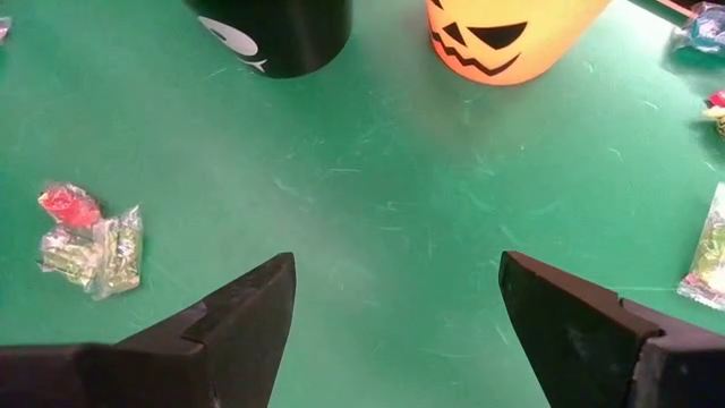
The distance from the camera to the spot at [429, 371] is 0.244 m.
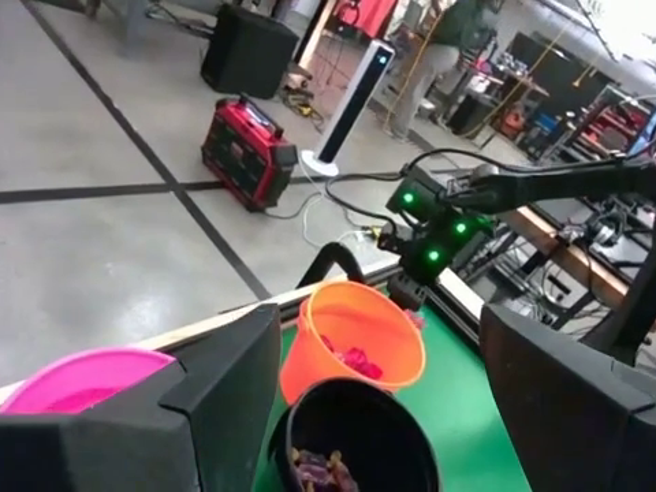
The distance from the camera to the spot at [279, 179] is 2.271 m.
